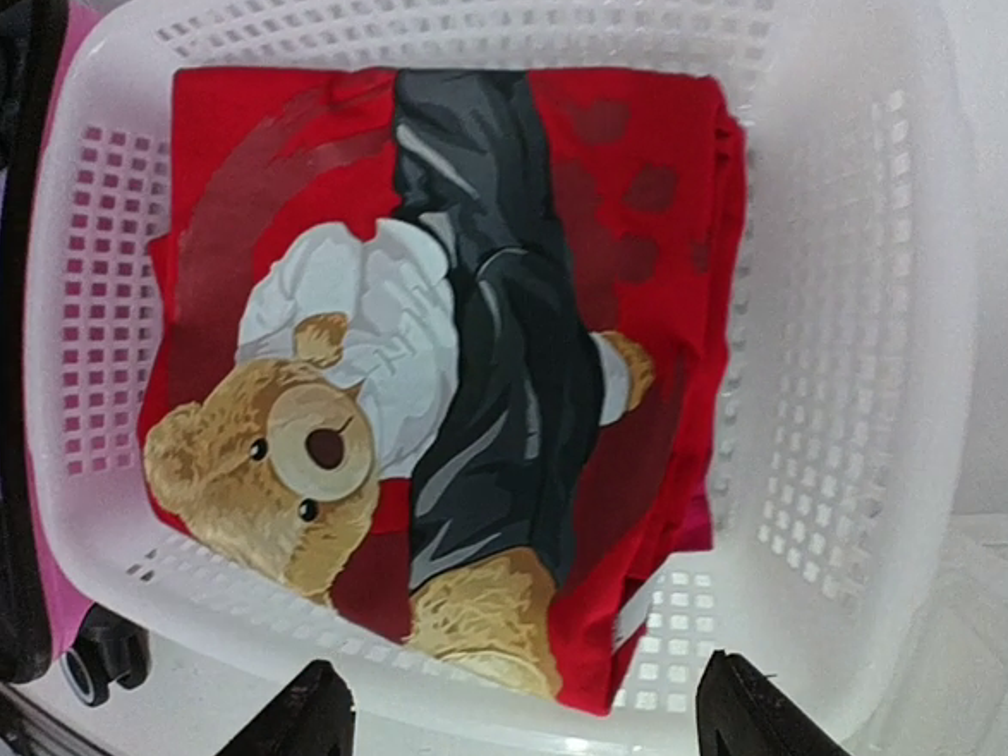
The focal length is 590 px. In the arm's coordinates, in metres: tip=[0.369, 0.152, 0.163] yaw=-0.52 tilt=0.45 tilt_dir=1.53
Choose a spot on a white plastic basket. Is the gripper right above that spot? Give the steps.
White plastic basket: at (842, 406)
Spot straight below the gripper: (581, 555)
Error right in the image ≈ 0.083 m
Error up in the image ≈ 0.042 m
Image right, in the arm's axes = (cos(yaw), sin(yaw)) = (cos(-0.52), sin(-0.52)) = (0.868, -0.497)
Image up, in the arm's axes = (-sin(yaw), cos(yaw)) = (0.497, 0.868)
Move = error right · image right + error up · image up = 0.083 · (0.868, -0.497) + 0.042 · (0.497, 0.868) = (0.093, -0.005) m
Goal = tip + move = (0.369, 0.152) + (0.093, -0.005) = (0.462, 0.147) m
Distance to move = √(0.093² + (-0.005)²) = 0.093 m
Lined up (within 0.02 m)? 0.093 ≥ 0.02, so no
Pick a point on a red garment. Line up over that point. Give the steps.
Red garment: at (282, 152)
Spot straight below the gripper: (581, 555)
Error right in the image ≈ -0.128 m
Error up in the image ≈ 0.147 m
Image right, in the arm's axes = (cos(yaw), sin(yaw)) = (cos(-0.52), sin(-0.52)) = (0.868, -0.497)
Image up, in the arm's axes = (-sin(yaw), cos(yaw)) = (0.497, 0.868)
Move = error right · image right + error up · image up = -0.128 · (0.868, -0.497) + 0.147 · (0.497, 0.868) = (-0.038, 0.191) m
Goal = tip + move = (0.369, 0.152) + (-0.038, 0.191) = (0.331, 0.343) m
Distance to move = √((-0.038)² + 0.191²) = 0.195 m
Lined up already (within 0.02 m)? 0.195 ≥ 0.02, so no
